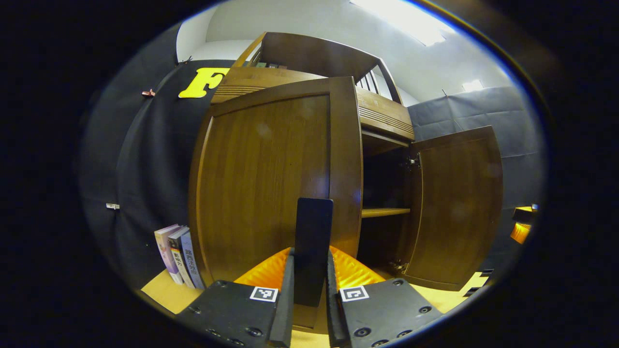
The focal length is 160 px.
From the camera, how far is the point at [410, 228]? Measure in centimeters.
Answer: Roughly 37 centimeters from the viewpoint.
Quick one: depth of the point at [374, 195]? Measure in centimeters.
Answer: I'd estimate 57 centimeters.
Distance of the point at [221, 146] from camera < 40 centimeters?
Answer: yes
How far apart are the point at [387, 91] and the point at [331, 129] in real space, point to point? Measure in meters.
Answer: 2.18 meters or so.
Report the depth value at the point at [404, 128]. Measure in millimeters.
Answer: Close to 387 millimeters.
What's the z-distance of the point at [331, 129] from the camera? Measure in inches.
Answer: Depth: 6 inches.
